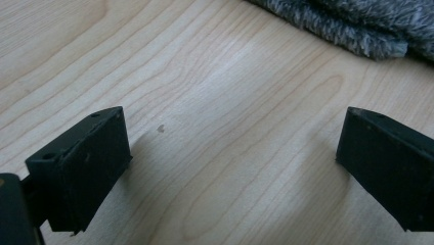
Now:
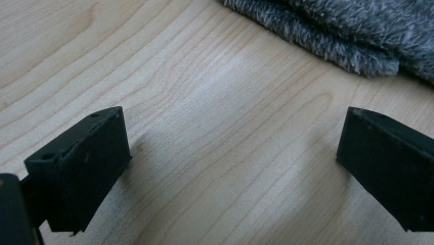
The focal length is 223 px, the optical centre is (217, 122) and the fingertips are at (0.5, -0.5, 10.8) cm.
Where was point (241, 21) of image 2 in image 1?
[252, 9]
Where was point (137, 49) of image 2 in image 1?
[153, 37]
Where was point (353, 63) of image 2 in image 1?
[362, 46]
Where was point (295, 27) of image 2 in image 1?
[305, 12]
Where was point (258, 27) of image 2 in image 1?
[269, 14]
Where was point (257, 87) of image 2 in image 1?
[271, 70]
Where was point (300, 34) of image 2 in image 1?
[310, 19]
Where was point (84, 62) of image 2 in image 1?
[101, 50]
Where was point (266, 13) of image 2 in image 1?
[277, 1]
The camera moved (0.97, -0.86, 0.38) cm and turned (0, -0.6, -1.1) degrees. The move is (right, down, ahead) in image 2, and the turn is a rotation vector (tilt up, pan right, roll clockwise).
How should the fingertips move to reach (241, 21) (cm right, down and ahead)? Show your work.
Match in image 1: (252, 9)
Lens distortion: small
With the camera's turn undone = (252, 9) rotated by (0, 0.6, 1.1) degrees = (257, 10)
Parallax in x = 257 - 241 = 16 px
Pixels from centre = 257 - 217 = 40 px
Depth = (focal length · move right - pixels from centre · move ahead) / parallax = (223 · 0.97 - 40 · 0.38) / 16 = (216.31 - 15.2) / 16 = 201.11 / 16 = 12.6 cm
Right of the camera = (x - centre x) · depth / focal length = (241 - 217) · 12.6 / 223 = 1.4 cm
Down from the camera = (y - centre y) · depth / focal length = (21 - 122) · 12.6 / 223 = -5.7 cm
From the fingertips = (right, down, depth) - fingertips = (1.4, -5.7, 12.6) - (0.5, -0.5, 10.8) = (0.9, -5.2, 1.8) cm
Between the fingers? no
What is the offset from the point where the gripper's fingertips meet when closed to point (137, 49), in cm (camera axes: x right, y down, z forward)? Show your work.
Match in image 1: (153, 37)
Lens distortion: small
With the camera's turn undone = (153, 37) rotated by (0, 0.6, 1.1) degrees = (157, 36)
Parallax in x = 157 - 137 = 20 px
Pixels from centre = 157 - 217 = -60 px
Depth = (focal length · move right - pixels from centre · move ahead) / parallax = (223 · 0.97 - (-60) · 0.38) / 20 = (216.31 - (-22.8)) / 20 = 239.11 / 20 = 12.0 cm
Right of the camera = (x - centre x) · depth / focal length = (137 - 217) · 12.0 / 223 = -4.3 cm
Down from the camera = (y - centre y) · depth / focal length = (49 - 122) · 12.0 / 223 = -3.9 cm
From the fingertips = (right, down, depth) - fingertips = (-4.3, -3.9, 12.0) - (0.5, -0.5, 10.8) = (-4.8, -3.4, 1.2) cm
Between the fingers? no
